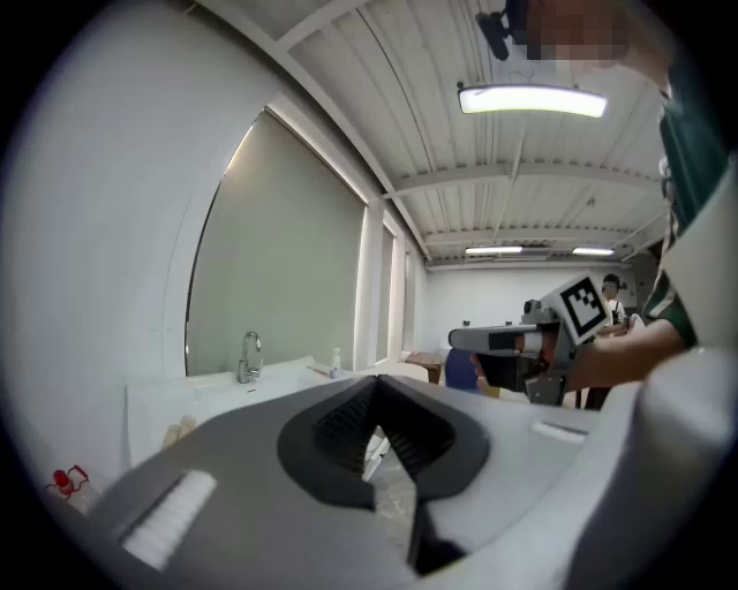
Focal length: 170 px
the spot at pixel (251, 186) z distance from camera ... 0.86 m.
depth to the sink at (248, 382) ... 0.66 m.
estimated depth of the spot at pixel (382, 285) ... 2.67 m.
